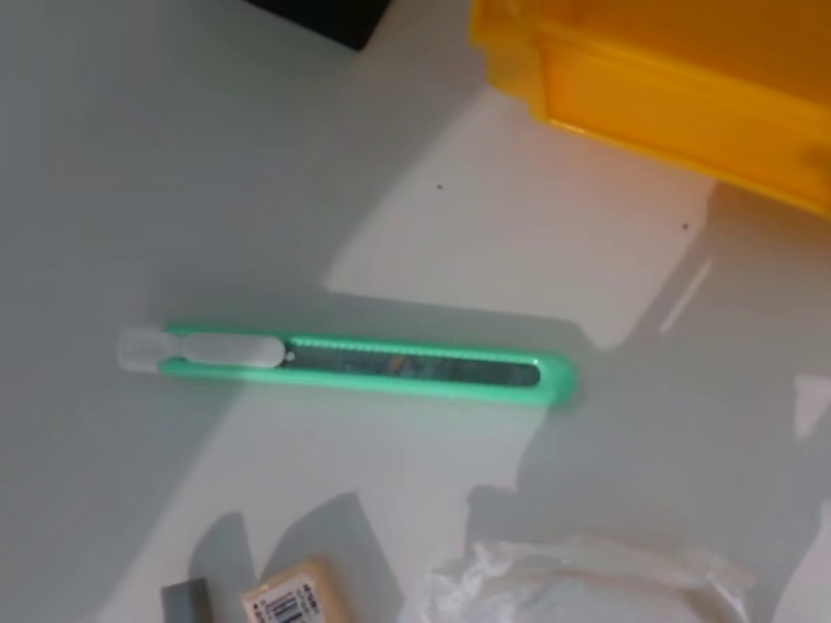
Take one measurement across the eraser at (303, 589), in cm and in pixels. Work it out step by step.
True size ≈ 2.4 cm
Endpoints: (251, 589), (342, 589)
Apparent size = 342 - 251 = 91 px
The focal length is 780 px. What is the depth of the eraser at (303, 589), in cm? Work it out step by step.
Depth = focal length * true size / apparent size = 780 * 2.4 / 91 = 20.6 cm
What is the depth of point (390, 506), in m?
0.217
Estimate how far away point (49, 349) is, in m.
0.238
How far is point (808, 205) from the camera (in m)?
0.198
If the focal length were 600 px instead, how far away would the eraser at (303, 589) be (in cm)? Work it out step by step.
Depth = focal length * true size / apparent size = 600 * 2.4 / 91 = 15.8 cm
